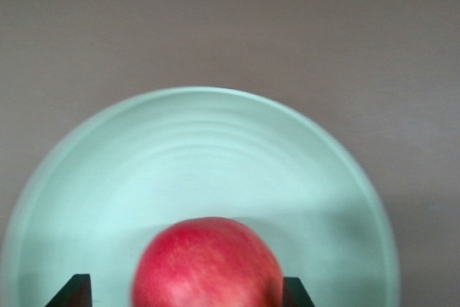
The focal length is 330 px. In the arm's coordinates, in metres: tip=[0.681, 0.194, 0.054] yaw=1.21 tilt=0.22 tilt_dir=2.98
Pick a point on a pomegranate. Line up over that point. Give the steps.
Pomegranate: at (207, 285)
Where the gripper would land: (189, 283)
Gap right in the image: about 0.010 m
Gap up in the image: about 0.004 m
Image right, in the arm's axes = (cos(yaw), sin(yaw)) = (cos(1.21), sin(1.21)) = (0.353, 0.936)
Image up, in the arm's axes = (-sin(yaw), cos(yaw)) = (-0.936, 0.353)
Move = gap right * image right + gap up * image up = 0.010 * (0.353, 0.936) + 0.004 * (-0.936, 0.353) = (0.000, 0.011) m
New position = tip + move = (0.681, 0.194) + (0.000, 0.011) = (0.681, 0.205) m
Length of the move = sqrt(0.000^2 + 0.011^2) = 0.011 m
Lined up already (within 0.02 m)? 0.011 < 0.02, so yes
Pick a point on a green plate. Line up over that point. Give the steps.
Green plate: at (169, 156)
Where the gripper would land: (189, 283)
Gap right in the image: about -0.018 m
Gap up in the image: about 0.069 m
Image right, in the arm's axes = (cos(yaw), sin(yaw)) = (cos(1.21), sin(1.21)) = (0.353, 0.936)
Image up, in the arm's axes = (-sin(yaw), cos(yaw)) = (-0.936, 0.353)
Move = gap right * image right + gap up * image up = -0.018 * (0.353, 0.936) + 0.069 * (-0.936, 0.353) = (-0.071, 0.008) m
New position = tip + move = (0.681, 0.194) + (-0.071, 0.008) = (0.610, 0.202) m
Length of the move = sqrt((-0.071)^2 + 0.008^2) = 0.071 m
Lined up already (within 0.02 m)? 0.071 >= 0.02, so no
